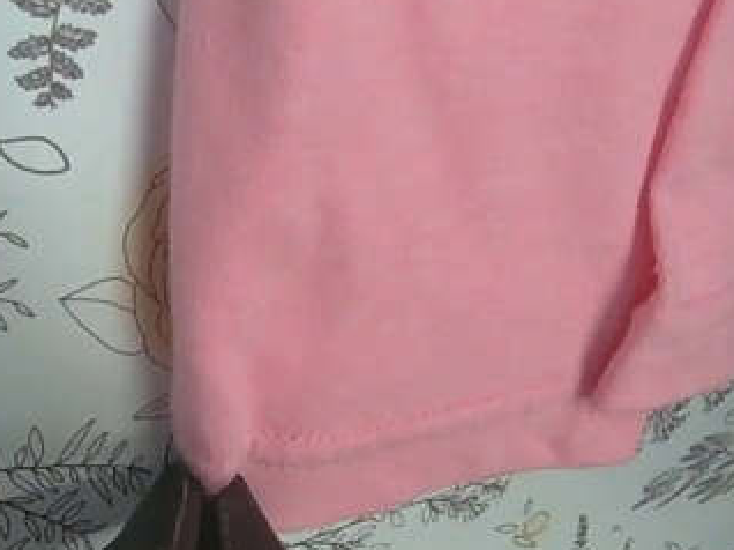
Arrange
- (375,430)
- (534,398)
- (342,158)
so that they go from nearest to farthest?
(342,158)
(375,430)
(534,398)

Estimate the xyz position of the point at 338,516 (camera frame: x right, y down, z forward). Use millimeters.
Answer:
(-5, 43, 160)

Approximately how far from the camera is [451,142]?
0.137 meters

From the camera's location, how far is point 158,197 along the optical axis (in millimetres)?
120

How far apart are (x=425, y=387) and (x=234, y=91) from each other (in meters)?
0.065

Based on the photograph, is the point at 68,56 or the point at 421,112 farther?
the point at 421,112

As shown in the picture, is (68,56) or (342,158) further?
(342,158)

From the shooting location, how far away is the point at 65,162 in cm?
11.0

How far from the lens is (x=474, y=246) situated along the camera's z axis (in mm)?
148

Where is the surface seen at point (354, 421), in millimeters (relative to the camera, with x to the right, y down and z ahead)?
(-2, 24, 150)

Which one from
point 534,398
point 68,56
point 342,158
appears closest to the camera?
point 68,56

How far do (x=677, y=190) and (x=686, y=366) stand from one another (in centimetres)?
3.7

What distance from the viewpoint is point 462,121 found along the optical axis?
137 mm

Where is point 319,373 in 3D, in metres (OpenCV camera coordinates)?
(-0.007, 0.015, 0.140)

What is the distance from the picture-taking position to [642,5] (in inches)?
5.78

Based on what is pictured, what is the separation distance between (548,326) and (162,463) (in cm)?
7.2

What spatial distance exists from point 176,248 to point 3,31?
0.035 meters

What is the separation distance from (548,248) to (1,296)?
0.089 m

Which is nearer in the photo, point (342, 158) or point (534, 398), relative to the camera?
point (342, 158)

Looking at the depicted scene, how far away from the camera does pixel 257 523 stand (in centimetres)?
11.3

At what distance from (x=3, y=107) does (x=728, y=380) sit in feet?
0.517

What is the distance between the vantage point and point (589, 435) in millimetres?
187

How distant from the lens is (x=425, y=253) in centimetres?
14.3
